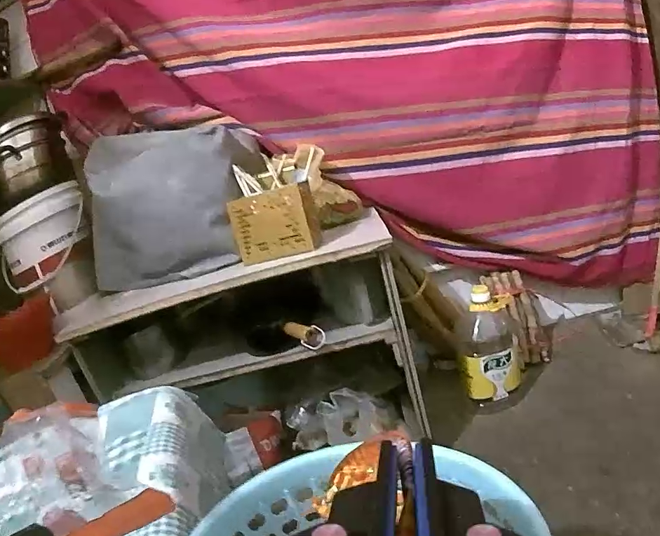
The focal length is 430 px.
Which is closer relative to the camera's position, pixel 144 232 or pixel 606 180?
pixel 144 232

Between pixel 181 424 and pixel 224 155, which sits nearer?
pixel 181 424

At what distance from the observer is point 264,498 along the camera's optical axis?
30.4cm

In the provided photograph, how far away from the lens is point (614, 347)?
1.142 metres

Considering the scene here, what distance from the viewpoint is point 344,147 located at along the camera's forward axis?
1086 mm

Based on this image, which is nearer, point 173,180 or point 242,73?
point 173,180

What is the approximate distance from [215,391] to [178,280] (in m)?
0.340

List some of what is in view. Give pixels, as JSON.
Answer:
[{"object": "orange snack wrapper", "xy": [355, 475]}]

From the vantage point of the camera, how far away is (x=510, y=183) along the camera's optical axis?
3.634 ft

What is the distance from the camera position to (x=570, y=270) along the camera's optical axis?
1201 mm

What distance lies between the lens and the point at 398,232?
46.17 inches

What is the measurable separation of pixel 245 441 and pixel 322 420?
0.684 ft

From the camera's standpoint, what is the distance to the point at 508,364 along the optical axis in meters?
1.011

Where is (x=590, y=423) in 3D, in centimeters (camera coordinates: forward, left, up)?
(88.3, -64.7, -37.6)

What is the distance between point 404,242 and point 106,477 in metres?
0.965

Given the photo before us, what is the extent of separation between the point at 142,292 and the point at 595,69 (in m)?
1.360

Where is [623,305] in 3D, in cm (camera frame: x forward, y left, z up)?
(127.7, -103.3, -10.2)

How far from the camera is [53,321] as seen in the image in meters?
0.943
